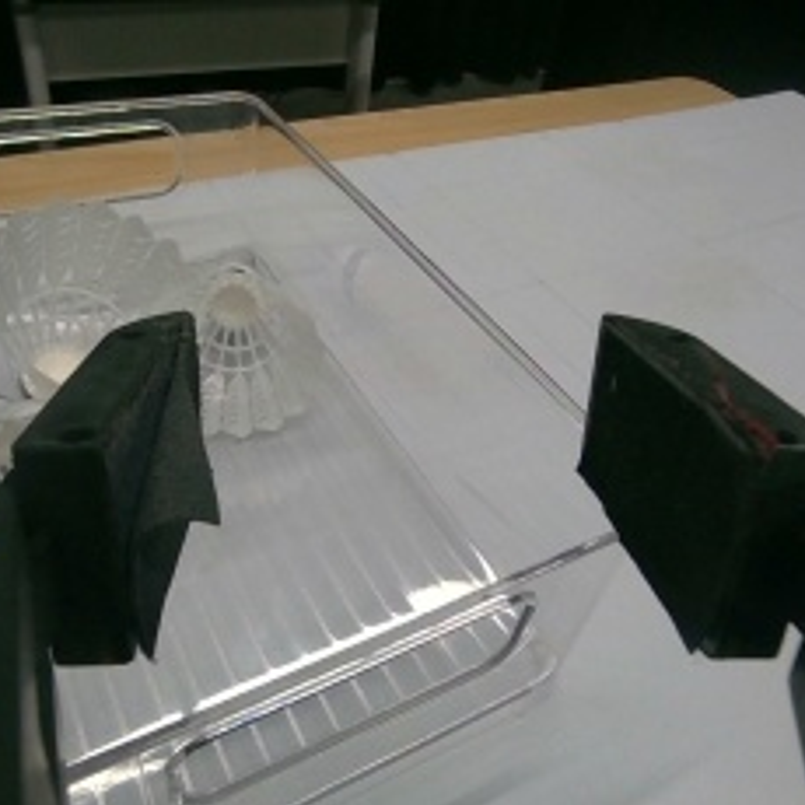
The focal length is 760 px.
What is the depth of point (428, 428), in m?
0.28
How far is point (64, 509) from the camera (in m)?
0.08
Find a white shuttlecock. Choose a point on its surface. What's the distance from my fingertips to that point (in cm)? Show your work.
Where the fingertips would meet: pixel (391, 387), depth ≈ 10.8 cm
White shuttlecock: pixel (257, 337), depth ≈ 30.9 cm
Forward = object depth − fingertip depth = 30.9 − 10.8 = 20.1 cm
Right of the fingertips ≈ -4.6 cm
Down from the fingertips ≈ -2.9 cm
Distance = √(forward² + right² + down²) = √(20.1² + (-4.6)² + (-2.9)²) = 20.8 cm
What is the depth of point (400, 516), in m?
0.27
